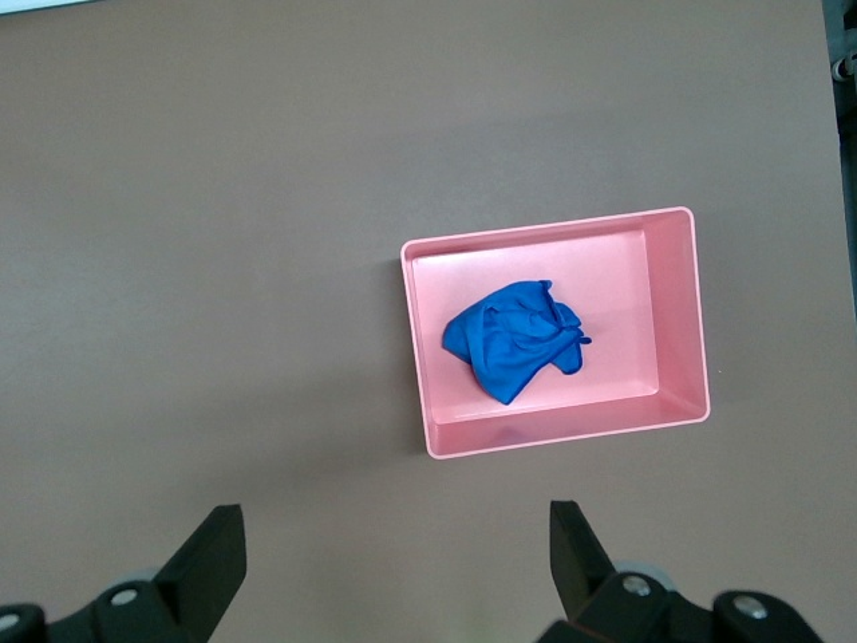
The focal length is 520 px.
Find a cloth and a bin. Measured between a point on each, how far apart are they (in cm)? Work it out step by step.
Cloth: at (514, 336), depth ≈ 64.0 cm
Bin: at (676, 323), depth ≈ 62.7 cm
Offset across the image ≈ 19.6 cm
Depth offset = 64.0 - 62.7 = 1.3 cm
Distance = √(offset across the image² + depth offset²) = √(19.6² + 1.3²) = 19.6 cm
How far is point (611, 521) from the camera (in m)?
0.692
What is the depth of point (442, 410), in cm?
67.2
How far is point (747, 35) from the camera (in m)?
0.644
